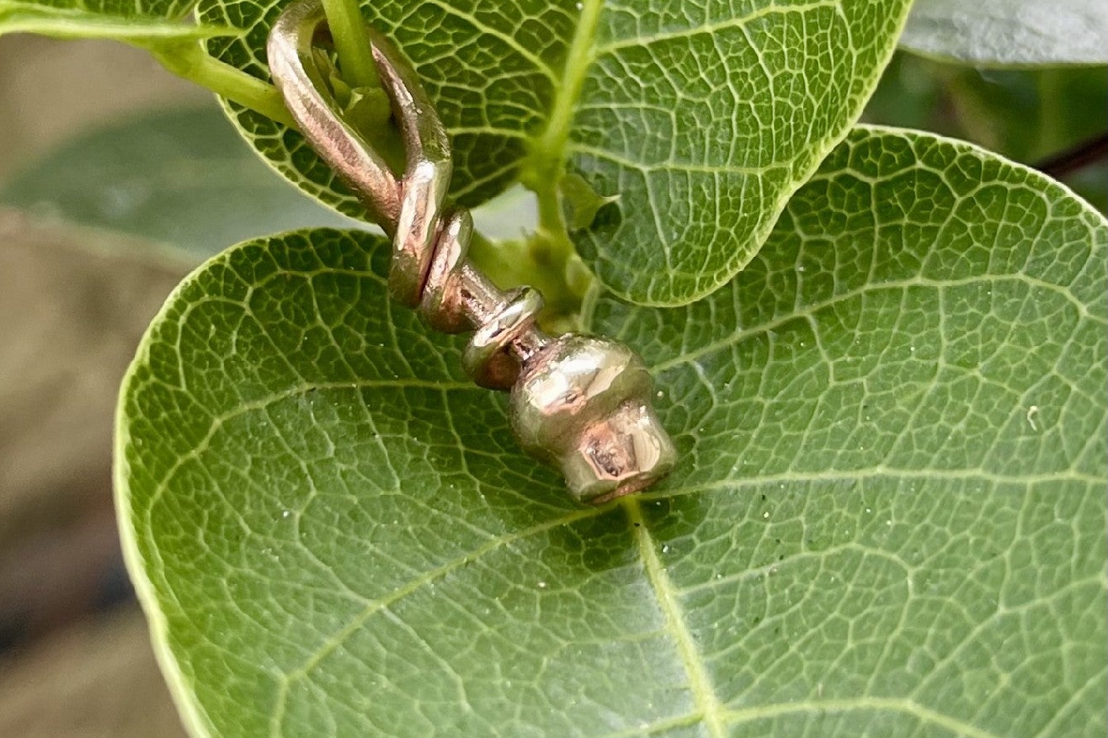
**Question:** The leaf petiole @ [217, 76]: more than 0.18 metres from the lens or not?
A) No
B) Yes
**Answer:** A)

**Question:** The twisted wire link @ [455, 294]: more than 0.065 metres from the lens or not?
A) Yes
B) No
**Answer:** A)

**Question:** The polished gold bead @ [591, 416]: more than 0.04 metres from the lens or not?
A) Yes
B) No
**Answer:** A)

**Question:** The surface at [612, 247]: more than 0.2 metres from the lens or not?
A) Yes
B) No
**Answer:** B)

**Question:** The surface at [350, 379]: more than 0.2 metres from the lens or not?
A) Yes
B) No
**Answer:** B)

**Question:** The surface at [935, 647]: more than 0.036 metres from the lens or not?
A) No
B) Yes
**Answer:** B)

